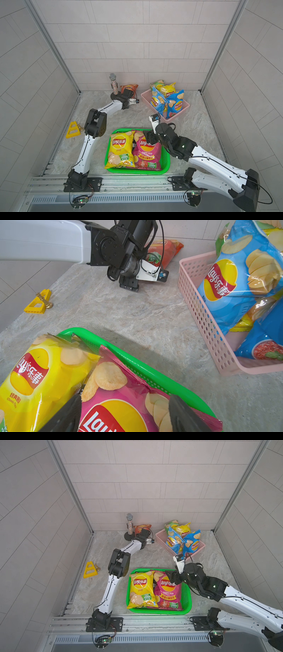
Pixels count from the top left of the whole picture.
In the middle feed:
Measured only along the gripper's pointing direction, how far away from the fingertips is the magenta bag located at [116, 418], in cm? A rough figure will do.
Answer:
About 3 centimetres.
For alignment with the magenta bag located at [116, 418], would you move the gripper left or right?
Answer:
Left.
